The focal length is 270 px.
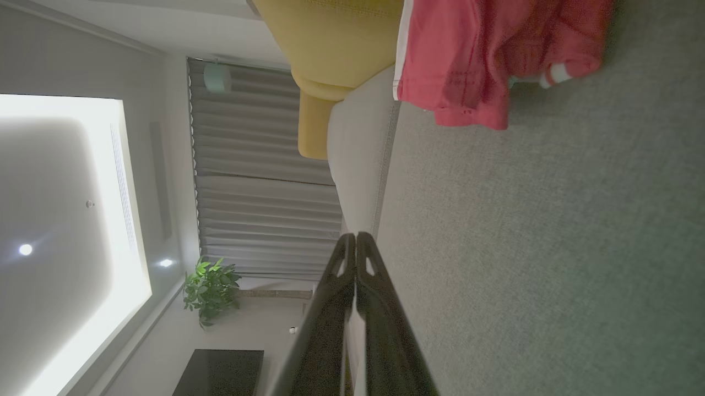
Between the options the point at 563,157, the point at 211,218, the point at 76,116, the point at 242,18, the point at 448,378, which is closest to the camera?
the point at 563,157

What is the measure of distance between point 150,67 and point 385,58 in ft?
11.50

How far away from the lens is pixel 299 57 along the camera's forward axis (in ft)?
2.96

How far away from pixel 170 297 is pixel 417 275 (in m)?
4.45

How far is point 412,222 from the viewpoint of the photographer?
0.29m

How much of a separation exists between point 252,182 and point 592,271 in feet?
13.40

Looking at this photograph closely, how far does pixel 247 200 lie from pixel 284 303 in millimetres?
1585

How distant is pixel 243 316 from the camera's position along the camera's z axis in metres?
3.54

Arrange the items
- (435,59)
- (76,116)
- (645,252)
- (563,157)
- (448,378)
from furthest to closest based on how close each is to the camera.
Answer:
(76,116) > (448,378) > (435,59) > (563,157) > (645,252)

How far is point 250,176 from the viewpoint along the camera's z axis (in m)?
3.83

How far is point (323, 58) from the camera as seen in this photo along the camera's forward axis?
824 mm

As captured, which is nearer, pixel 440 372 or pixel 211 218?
pixel 440 372

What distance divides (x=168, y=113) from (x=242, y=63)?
3.655 ft

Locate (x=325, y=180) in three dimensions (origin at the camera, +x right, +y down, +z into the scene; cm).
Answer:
(-40.1, -59.4, 400.2)

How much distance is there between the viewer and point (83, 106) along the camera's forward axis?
205.7 centimetres

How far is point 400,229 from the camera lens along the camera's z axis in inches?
12.78

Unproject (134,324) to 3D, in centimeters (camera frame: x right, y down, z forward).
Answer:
(-255.8, 122.6, 310.0)

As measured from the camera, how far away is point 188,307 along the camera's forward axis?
3.46 m

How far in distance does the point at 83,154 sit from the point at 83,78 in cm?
66.8

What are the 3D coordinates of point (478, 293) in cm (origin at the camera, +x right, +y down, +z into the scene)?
(8.5, 4.9, 18.3)

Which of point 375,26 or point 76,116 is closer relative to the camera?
point 375,26

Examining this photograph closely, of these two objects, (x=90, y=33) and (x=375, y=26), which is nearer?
(x=375, y=26)

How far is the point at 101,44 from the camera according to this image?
7.391ft
